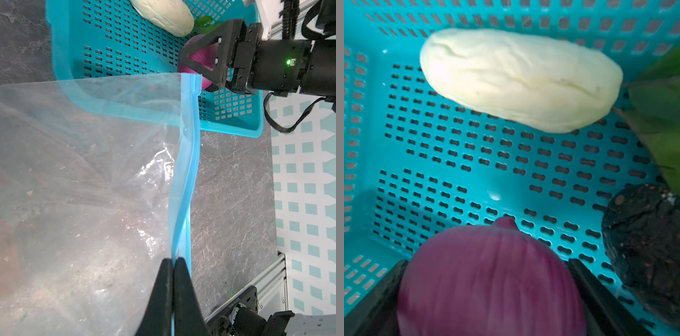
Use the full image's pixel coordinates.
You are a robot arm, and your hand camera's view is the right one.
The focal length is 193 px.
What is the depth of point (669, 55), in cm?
10.0
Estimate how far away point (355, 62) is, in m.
0.173
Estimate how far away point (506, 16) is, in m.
0.114
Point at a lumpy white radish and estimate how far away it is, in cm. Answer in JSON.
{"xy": [519, 80], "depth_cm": 10.1}
